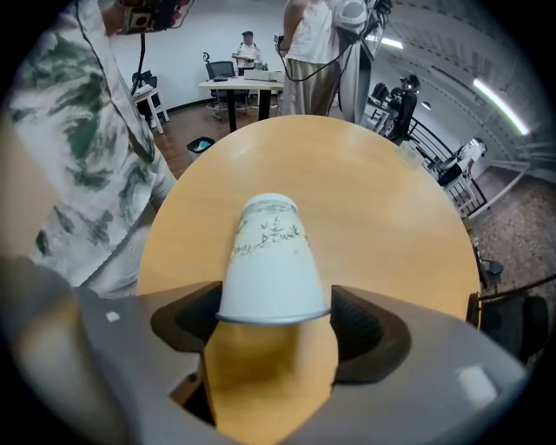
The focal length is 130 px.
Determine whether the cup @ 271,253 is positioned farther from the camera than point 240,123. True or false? false
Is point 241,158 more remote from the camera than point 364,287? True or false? true
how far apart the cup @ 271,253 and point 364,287 About 12.8cm.
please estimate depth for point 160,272 I'd estimate 10.7cm.
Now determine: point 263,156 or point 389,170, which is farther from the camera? Point 389,170 is more distant.
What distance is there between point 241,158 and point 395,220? Around 28.8cm.
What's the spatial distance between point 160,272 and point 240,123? My estimate is 243.2cm.
